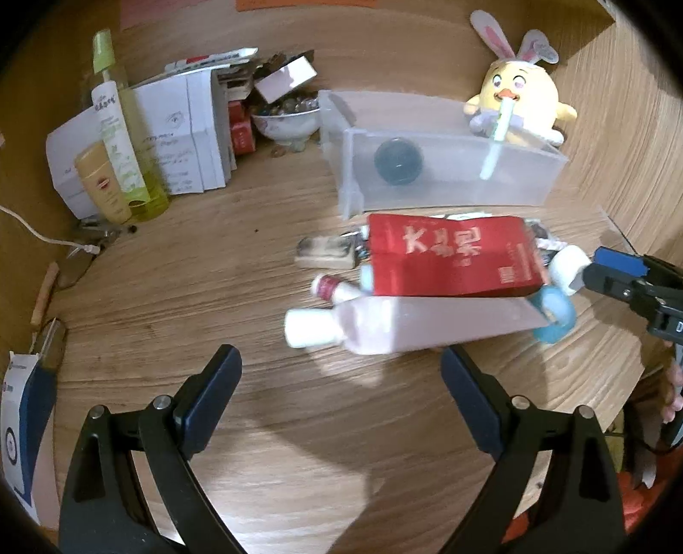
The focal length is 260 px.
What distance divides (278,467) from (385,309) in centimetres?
9.8

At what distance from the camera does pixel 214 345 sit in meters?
0.142

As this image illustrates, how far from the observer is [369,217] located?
161 millimetres

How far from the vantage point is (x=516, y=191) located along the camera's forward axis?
224 millimetres

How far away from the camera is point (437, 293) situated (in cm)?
14.4

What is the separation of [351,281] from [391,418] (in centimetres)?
9.1

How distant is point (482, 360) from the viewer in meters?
0.136

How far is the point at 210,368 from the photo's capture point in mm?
85

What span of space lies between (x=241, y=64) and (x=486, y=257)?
0.906ft

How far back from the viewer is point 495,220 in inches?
6.48

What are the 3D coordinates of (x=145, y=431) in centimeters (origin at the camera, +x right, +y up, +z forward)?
(-5.6, -4.4, 5.0)

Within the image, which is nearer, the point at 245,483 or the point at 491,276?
the point at 245,483

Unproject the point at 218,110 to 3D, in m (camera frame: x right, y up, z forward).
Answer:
(-0.126, 0.170, 0.208)

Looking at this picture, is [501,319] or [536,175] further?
[536,175]

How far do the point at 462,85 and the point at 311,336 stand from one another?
512mm

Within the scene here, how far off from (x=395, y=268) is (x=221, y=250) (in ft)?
0.443

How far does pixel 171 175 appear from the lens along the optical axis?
22.6cm

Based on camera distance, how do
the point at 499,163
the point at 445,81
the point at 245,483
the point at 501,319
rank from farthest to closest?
the point at 445,81, the point at 499,163, the point at 501,319, the point at 245,483

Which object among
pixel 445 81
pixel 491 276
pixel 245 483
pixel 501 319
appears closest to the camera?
pixel 245 483

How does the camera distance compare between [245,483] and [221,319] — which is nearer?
[245,483]

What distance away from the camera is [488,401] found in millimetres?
68

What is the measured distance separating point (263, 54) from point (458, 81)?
342mm

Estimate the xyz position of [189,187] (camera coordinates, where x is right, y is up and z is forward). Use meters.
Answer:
(-0.165, 0.098, 0.241)
